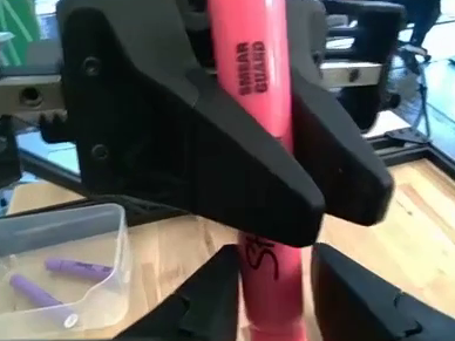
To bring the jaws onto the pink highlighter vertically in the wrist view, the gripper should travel 6.6 cm up.
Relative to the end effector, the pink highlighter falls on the left.
